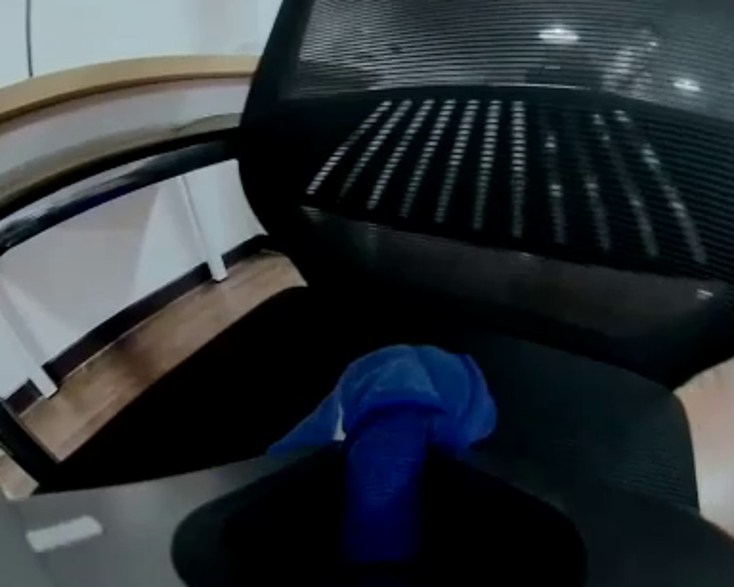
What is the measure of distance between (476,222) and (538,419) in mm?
163

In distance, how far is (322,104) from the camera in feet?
0.764

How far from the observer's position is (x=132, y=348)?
0.994m

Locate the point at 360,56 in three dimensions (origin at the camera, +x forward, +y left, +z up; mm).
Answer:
(211, 8, 204)

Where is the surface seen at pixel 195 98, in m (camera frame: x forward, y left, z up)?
(0.315, 0.229, 0.258)

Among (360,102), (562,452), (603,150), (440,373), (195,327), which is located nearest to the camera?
(440,373)

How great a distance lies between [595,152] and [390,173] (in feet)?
0.502

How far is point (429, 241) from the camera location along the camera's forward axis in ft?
0.812

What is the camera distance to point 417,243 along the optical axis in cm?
25.6

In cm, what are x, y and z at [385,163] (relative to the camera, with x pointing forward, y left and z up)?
(23.0, -1.4, 10.9)

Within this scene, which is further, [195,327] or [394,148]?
[195,327]

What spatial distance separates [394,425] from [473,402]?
39mm

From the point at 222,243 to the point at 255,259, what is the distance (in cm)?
19.7

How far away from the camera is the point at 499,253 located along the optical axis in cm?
21.7

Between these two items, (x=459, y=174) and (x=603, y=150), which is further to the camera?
(x=459, y=174)

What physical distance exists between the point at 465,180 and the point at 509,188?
1.33 inches

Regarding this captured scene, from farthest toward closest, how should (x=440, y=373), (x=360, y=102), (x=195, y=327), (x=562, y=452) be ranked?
1. (x=195, y=327)
2. (x=360, y=102)
3. (x=562, y=452)
4. (x=440, y=373)

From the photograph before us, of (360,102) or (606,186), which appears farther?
(360,102)

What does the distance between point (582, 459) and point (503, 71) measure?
0.283 metres

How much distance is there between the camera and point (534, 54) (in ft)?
0.482

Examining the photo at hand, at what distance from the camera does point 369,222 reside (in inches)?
10.38

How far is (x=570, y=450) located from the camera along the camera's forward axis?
0.166 meters

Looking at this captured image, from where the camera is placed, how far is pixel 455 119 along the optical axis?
0.631ft
